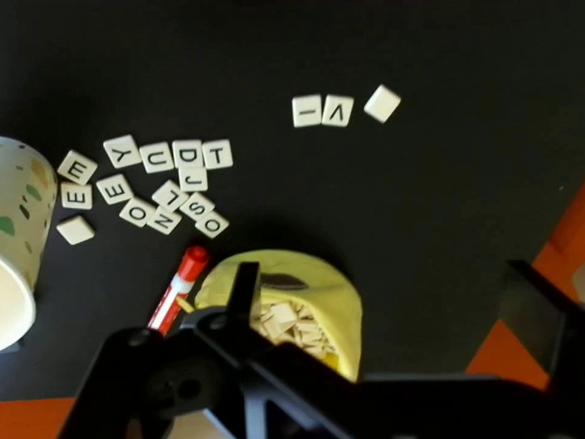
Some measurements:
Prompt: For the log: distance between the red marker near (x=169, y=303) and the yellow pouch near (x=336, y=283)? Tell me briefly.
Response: roughly 0.135 m

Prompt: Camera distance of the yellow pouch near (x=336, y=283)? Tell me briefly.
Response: Roughly 0.359 m.

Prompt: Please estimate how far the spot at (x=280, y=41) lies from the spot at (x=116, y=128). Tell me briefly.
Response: Straight line: 0.117 m.

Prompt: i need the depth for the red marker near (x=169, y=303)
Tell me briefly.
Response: The red marker near (x=169, y=303) sits about 0.360 m away.

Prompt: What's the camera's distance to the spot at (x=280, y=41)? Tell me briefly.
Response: Approximately 0.269 m.

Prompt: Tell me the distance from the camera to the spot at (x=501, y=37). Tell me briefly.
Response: 0.289 m, roughly.

